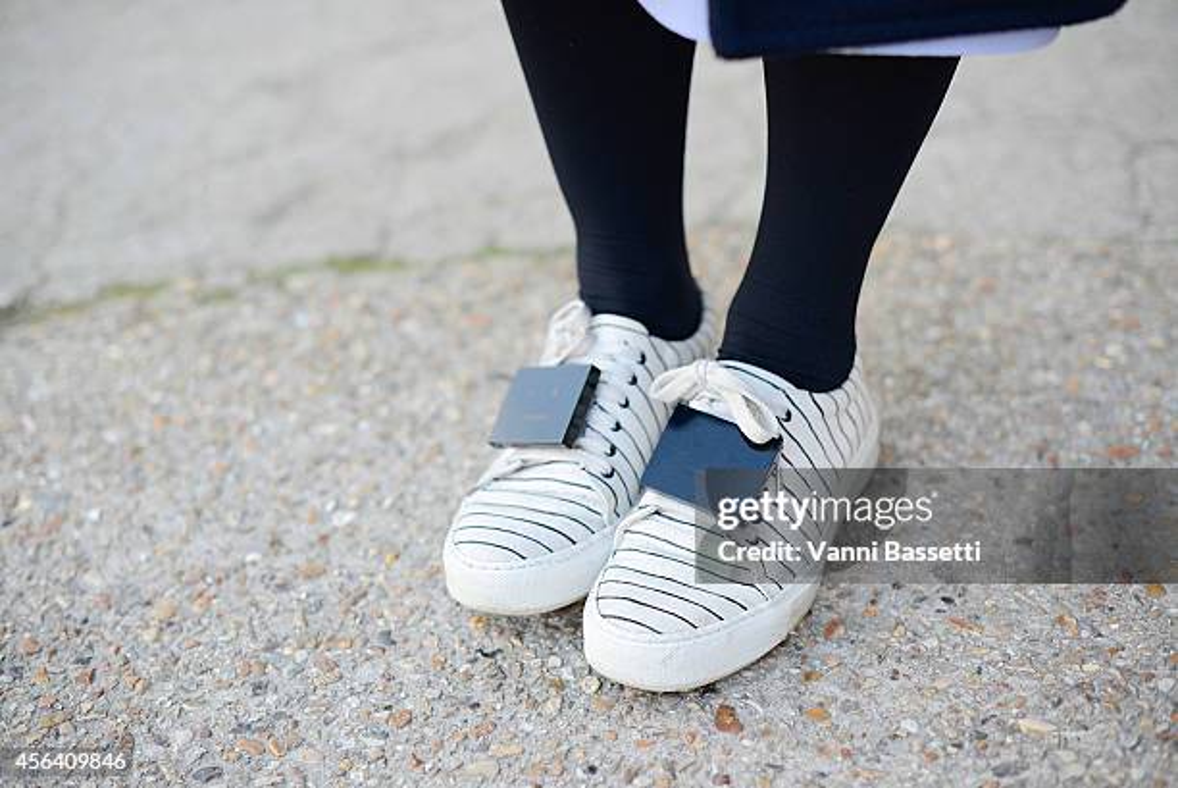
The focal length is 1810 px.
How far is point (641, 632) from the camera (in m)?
1.007
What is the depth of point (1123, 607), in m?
1.063
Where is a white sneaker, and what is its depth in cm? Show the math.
Location: (663, 538)
Endpoints: (628, 681), (855, 365)
Span in pixels = sqrt((855 - 628)^2 + (681 - 365)^2) = 389 px
Actual span: about 22.2 cm
Depth = focal length * actual span / span in pixels = 1810 * 22.2 / 389 = 103.3 cm
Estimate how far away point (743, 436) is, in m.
1.046
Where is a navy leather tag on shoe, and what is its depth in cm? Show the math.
Location: (707, 461)
Endpoints: (651, 457), (772, 463)
Span in pixels = sqrt((772 - 651)^2 + (463 - 457)^2) = 121 px
Actual span: about 7.0 cm
Depth = focal length * actual span / span in pixels = 1810 * 7.0 / 121 = 104.7 cm
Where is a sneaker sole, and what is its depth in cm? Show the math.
Location: (715, 640)
Endpoints: (622, 682), (876, 463)
Span in pixels = sqrt((876 - 622)^2 + (682 - 463)^2) = 335 px
Actual span: about 18.8 cm
Depth = focal length * actual span / span in pixels = 1810 * 18.8 / 335 = 101.6 cm
